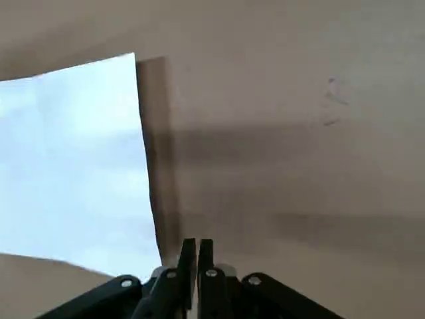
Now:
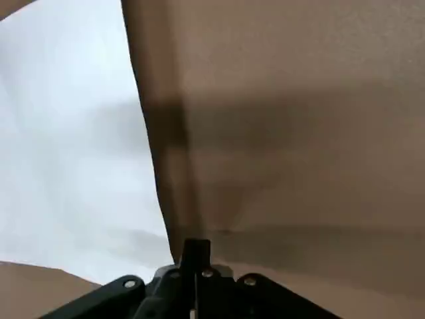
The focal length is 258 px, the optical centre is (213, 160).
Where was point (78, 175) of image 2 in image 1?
[88, 181]
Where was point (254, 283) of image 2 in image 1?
on the gripper
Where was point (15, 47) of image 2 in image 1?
[51, 85]
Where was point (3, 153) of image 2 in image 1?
[25, 162]
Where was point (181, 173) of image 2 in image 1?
[167, 182]
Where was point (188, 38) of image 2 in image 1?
[176, 93]
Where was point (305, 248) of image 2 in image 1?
[249, 236]
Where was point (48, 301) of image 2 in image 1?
[45, 289]
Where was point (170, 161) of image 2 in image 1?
[159, 173]
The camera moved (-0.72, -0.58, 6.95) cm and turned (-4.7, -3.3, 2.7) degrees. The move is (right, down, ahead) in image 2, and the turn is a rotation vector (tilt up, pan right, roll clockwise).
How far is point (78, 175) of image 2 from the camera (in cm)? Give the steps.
Match in image 1: (88, 181)
Lens distortion: small
Without the rotation = (88, 181) rotated by (4.7, 3.3, -2.7) degrees = (107, 165)
Disparity in x = 107 - 78 = 29 px
Pixels from centre = 107 - 213 = -106 px
Depth = (focal length · move right - pixels from centre · move ahead) / disparity = (258 · (-0.72) - (-106) · 6.95) / 29 = (-185.76 - (-736.7)) / 29 = 550.94 / 29 = 19.0 cm
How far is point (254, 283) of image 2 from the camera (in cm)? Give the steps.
Match in image 1: it moves with the camera, so can't triangulate
Depth by eye ≈ 10.0 cm
